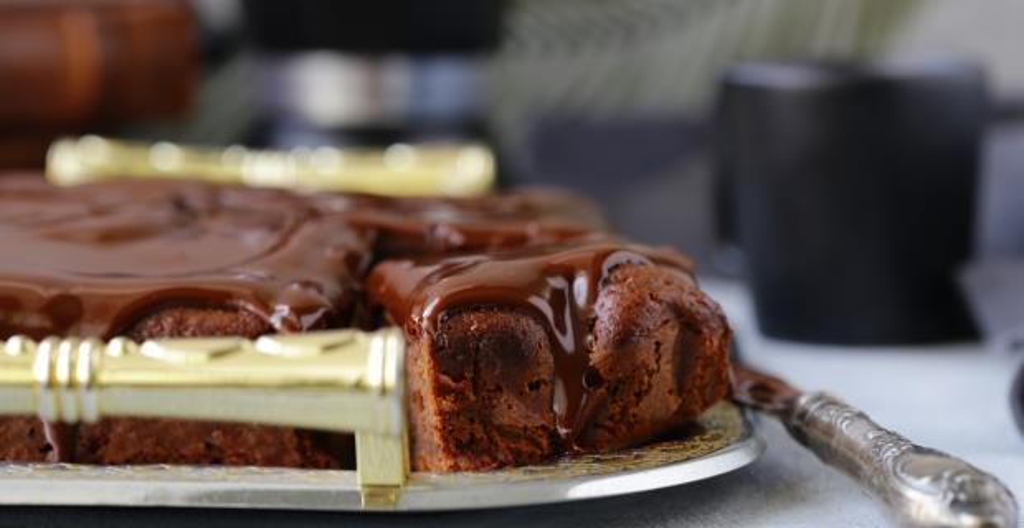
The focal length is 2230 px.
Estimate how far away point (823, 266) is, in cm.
65.4
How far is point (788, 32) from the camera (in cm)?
93.7
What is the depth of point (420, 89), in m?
0.84
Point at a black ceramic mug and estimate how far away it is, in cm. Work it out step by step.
Location: (851, 195)
Endpoints: (831, 63), (877, 340)
Size in the image = √((877 - 831)² + (340 - 63)²) = 281 px
Actual size ≈ 8.2 cm
Depth = focal length × actual size / size in the image = 2230 × 8.2 / 281 = 65.1 cm
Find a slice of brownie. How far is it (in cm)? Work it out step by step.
Location: (552, 350)
Endpoints: (407, 357), (727, 340)
Size in the image = √((727 - 407)² + (357 - 340)²) = 320 px
Actual size ≈ 7.2 cm
Depth = focal length × actual size / size in the image = 2230 × 7.2 / 320 = 50.2 cm
